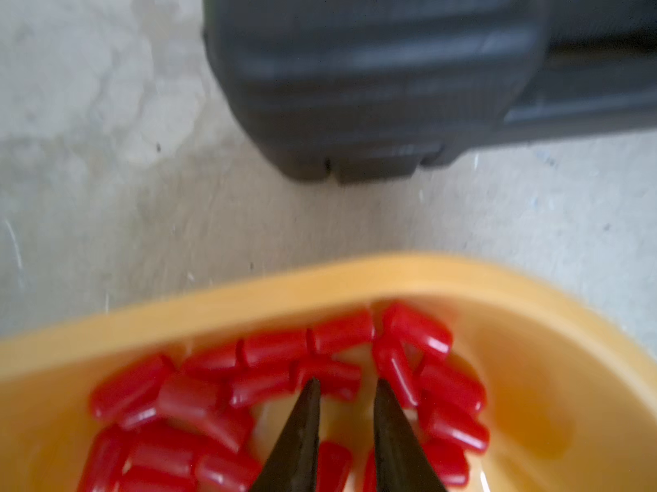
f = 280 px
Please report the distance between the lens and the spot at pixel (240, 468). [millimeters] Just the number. 95
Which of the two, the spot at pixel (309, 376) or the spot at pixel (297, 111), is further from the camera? spot at pixel (309, 376)
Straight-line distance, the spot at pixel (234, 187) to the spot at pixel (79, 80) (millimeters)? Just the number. 84
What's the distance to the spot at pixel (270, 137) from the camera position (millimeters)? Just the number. 70
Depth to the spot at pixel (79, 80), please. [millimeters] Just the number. 128
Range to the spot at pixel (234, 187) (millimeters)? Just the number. 116
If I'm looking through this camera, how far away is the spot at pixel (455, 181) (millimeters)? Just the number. 110
